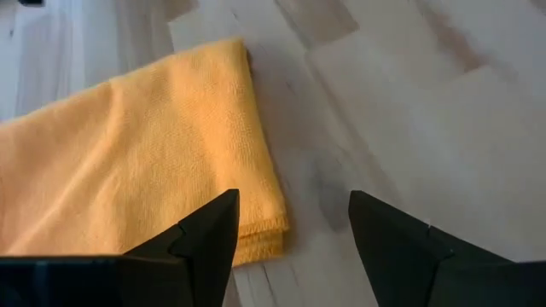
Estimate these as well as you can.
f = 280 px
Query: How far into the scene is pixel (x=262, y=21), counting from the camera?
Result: About 0.213 meters.
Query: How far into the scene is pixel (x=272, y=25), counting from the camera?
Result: About 0.208 meters.
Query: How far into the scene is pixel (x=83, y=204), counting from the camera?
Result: About 0.183 meters.
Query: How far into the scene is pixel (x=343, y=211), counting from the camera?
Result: About 0.145 meters.
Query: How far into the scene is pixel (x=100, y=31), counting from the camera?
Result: About 0.266 meters.
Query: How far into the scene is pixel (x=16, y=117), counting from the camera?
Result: About 0.249 meters.
